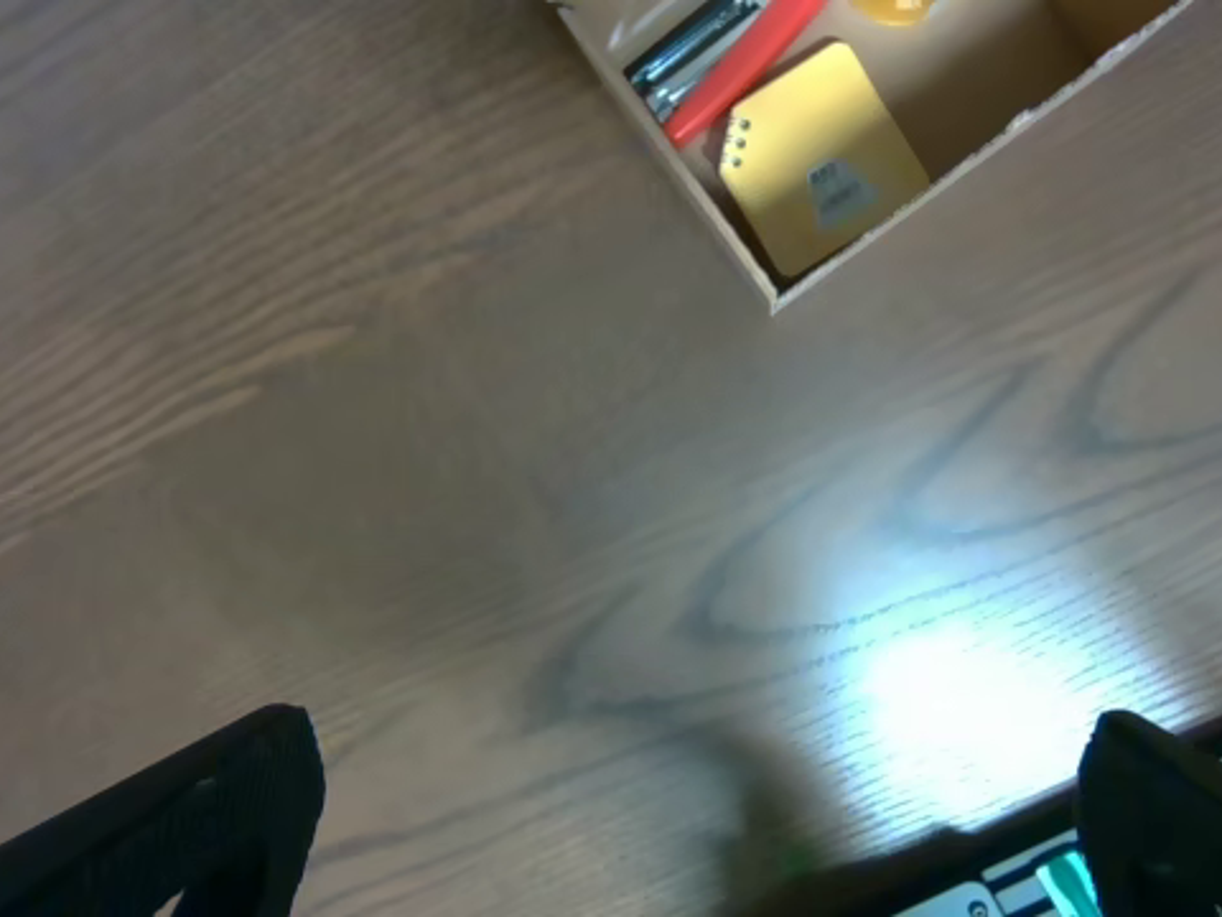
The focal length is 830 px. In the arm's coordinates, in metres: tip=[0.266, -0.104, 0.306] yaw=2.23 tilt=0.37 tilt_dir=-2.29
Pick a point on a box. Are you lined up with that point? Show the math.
Box: at (892, 217)
Where the gripper would land: (735, 470)
Offset right in the image ≈ 0.066 m
Offset up in the image ≈ 0.115 m
Image right, in the arm's axes = (cos(yaw), sin(yaw)) = (cos(2.23), sin(2.23)) = (-0.612, 0.790)
Image up, in the arm's axes = (-sin(yaw), cos(yaw)) = (-0.790, -0.612)
Move = offset right * image right + offset up * image up = 0.066 * (-0.612, 0.790) + 0.115 * (-0.790, -0.612) = (-0.131, -0.018) m
Target = tip + move = (0.266, -0.104) + (-0.131, -0.018) = (0.135, -0.122) m
Length of the move = sqrt((-0.131)^2 + (-0.018)^2) = 0.132 m
Lined up (within 0.02 m)? 0.132 >= 0.02, so no
